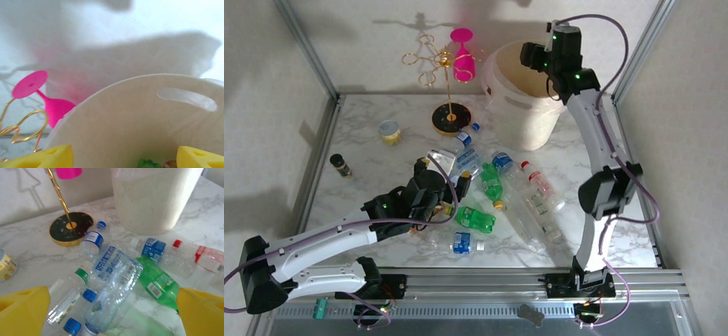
1. Tell me the sideways distance I'd have to cover to line up with the oval cut-out at (186, 99).
right by 94 mm
2. tcp to the oval cut-out at (186, 99) along the approach axis, how far
143 mm
